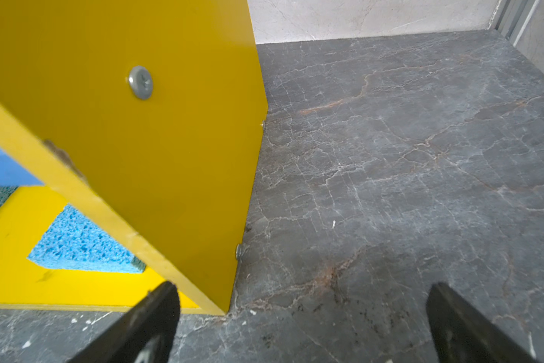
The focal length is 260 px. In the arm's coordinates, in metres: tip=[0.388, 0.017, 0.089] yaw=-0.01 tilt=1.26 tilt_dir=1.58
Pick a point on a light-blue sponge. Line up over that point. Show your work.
Light-blue sponge: at (75, 246)
Spot straight below the gripper: (309, 343)
Error right in the image: about -0.155 m
Error up in the image: about 0.048 m
Image right, in the arm's axes = (cos(yaw), sin(yaw)) = (cos(-0.01), sin(-0.01)) = (1.000, -0.010)
Image up, in the arm's axes = (-sin(yaw), cos(yaw)) = (0.010, 1.000)
Move = error right * image right + error up * image up = -0.155 * (1.000, -0.010) + 0.048 * (0.010, 1.000) = (-0.155, 0.050) m
New position = tip + move = (0.388, 0.017) + (-0.155, 0.050) = (0.233, 0.067) m
Distance to move = sqrt((-0.155)^2 + 0.050^2) = 0.163 m
Lined up before the move (within 0.02 m)? 0.163 >= 0.02, so no
